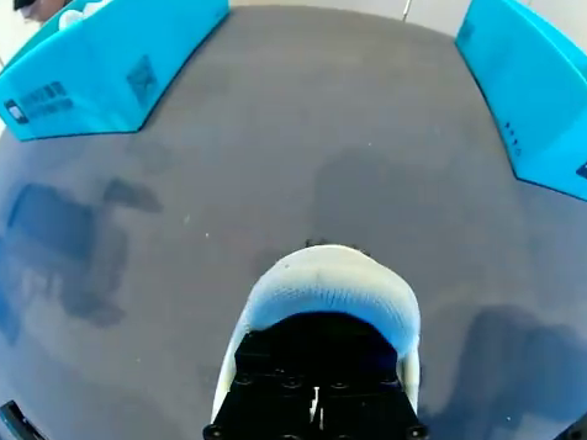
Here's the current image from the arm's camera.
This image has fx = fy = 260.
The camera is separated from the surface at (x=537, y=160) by 7 inches.
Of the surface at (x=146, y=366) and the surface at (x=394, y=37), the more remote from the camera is the surface at (x=394, y=37).
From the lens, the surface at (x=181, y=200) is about 8 inches away.
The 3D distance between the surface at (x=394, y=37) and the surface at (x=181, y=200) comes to 15 inches.
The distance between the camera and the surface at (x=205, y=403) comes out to 5 inches.
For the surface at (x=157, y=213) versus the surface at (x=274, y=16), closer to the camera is the surface at (x=157, y=213).
